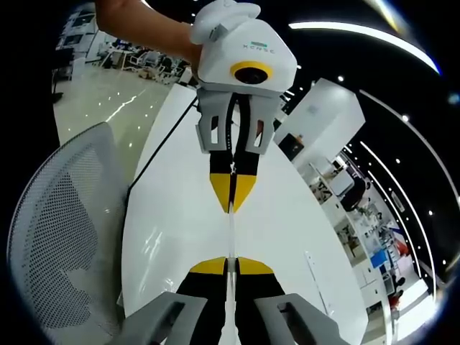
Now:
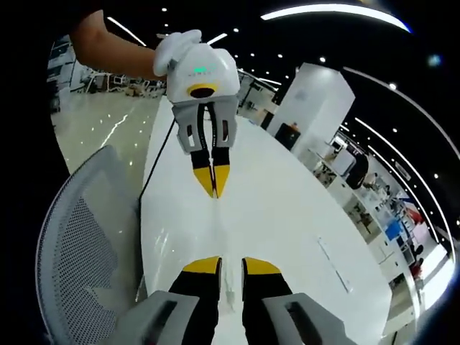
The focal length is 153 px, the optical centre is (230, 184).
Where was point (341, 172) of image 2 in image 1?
[338, 192]
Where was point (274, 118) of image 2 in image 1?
[281, 127]
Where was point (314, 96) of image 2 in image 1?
[325, 113]
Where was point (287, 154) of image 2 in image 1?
[289, 166]
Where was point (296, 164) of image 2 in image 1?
[296, 177]
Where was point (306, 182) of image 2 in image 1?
[304, 197]
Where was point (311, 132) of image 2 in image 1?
[315, 147]
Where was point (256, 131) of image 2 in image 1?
hidden
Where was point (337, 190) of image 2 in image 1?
[330, 209]
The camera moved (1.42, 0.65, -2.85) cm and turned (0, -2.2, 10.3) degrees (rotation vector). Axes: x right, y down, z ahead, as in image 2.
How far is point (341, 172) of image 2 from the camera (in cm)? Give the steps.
In image 1: (338, 192)
Lens distortion: too large to triangulate
Depth by eye ≈ 204.9 cm
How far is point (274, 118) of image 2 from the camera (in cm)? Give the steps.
In image 1: (281, 127)
Lens distortion: too large to triangulate
Depth by eye ≈ 281.6 cm
